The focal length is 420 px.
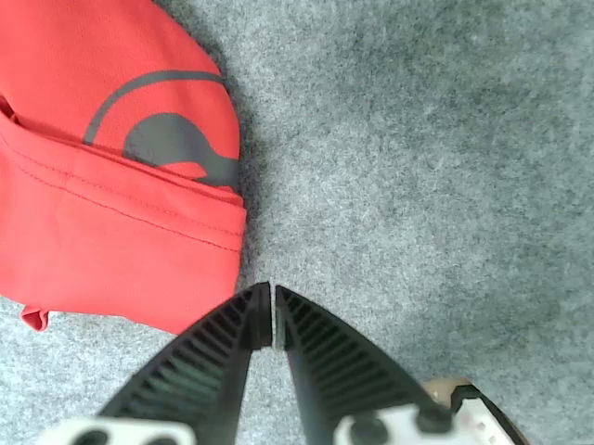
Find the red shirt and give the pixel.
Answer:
(112, 167)

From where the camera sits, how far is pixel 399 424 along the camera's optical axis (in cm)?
7.4

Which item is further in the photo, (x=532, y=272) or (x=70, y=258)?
(x=532, y=272)

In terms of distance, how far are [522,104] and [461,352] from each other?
137mm

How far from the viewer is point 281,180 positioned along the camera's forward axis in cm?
22.0

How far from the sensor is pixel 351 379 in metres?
0.090

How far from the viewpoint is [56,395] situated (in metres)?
0.264

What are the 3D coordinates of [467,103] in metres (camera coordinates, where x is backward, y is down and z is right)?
(-0.205, -0.059, 0.084)

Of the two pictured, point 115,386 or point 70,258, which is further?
point 115,386

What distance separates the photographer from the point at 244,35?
202mm

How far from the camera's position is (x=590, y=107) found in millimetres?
202

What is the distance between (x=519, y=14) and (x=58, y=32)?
199 millimetres

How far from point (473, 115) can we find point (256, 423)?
0.217 meters

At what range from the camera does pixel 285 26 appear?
200mm

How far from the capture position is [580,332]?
23.3 centimetres

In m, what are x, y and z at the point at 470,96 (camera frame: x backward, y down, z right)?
(-0.204, -0.061, 0.085)

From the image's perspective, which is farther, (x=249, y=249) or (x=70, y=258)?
(x=249, y=249)

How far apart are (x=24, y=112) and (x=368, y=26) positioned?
152 mm
